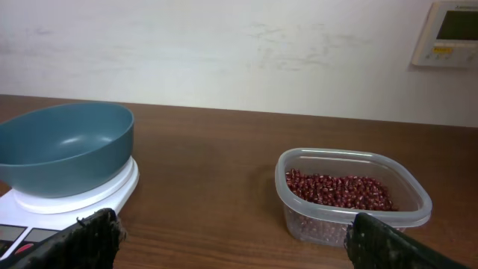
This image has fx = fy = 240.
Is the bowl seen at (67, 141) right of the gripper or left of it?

From what I can see, left.

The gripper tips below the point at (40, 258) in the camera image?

No.

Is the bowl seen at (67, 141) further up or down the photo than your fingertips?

The bowl seen at (67, 141) is further up in the photo.

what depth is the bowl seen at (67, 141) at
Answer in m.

Looks like 0.374m.

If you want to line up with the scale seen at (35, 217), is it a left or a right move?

Left, no doubt.

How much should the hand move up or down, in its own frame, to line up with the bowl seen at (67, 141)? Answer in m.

The gripper's vertical error to the bowl seen at (67, 141), expressed in its own frame, is 0.095m down.

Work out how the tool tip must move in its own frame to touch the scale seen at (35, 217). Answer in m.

Move the gripper 0.239m to the left, 0.136m down and 0.143m forward.

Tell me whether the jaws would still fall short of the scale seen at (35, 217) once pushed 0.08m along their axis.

yes

